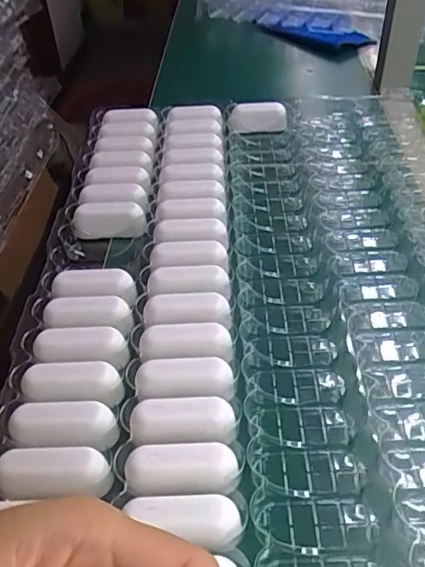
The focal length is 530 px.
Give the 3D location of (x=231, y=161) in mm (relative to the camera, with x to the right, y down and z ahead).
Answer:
(20, -128, 559)

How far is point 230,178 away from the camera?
523 millimetres

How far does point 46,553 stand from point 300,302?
0.287 m

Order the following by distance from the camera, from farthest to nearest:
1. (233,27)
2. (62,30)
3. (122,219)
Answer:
(62,30) > (233,27) > (122,219)

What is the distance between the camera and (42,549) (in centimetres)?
16.6

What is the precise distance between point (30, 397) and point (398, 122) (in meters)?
0.501

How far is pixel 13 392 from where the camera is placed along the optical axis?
1.108 feet

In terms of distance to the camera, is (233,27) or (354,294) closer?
(354,294)

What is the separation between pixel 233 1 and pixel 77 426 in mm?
886

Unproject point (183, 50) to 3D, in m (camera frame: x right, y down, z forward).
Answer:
(-0.060, -0.483, 1.107)

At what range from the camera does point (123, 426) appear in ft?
1.044

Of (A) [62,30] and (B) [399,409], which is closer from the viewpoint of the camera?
(B) [399,409]

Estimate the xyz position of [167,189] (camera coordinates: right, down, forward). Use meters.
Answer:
(-0.043, -0.089, 0.502)

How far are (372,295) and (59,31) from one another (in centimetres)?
252.6

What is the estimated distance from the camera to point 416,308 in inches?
15.86

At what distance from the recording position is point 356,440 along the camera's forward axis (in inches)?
13.01

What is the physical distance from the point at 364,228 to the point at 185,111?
10.23 inches

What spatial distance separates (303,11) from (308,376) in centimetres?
70.6

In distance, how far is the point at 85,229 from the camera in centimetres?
48.0

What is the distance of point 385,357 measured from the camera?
0.370 m

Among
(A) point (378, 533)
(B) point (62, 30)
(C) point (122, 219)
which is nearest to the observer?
(A) point (378, 533)

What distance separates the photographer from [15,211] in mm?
1046

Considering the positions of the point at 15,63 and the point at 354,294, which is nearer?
the point at 354,294
